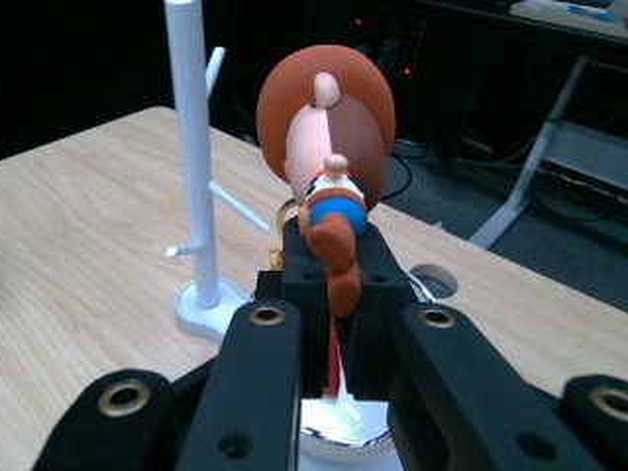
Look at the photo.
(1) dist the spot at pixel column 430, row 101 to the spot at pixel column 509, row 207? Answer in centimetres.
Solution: 53.3 cm
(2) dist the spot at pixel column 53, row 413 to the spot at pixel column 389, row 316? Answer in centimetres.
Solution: 32.1 cm
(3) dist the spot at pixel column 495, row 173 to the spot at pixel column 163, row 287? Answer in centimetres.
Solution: 180.8 cm
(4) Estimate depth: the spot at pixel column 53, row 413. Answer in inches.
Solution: 11.8 in
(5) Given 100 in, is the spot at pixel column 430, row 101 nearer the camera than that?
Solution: yes
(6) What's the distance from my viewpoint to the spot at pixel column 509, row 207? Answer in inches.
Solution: 64.7 in
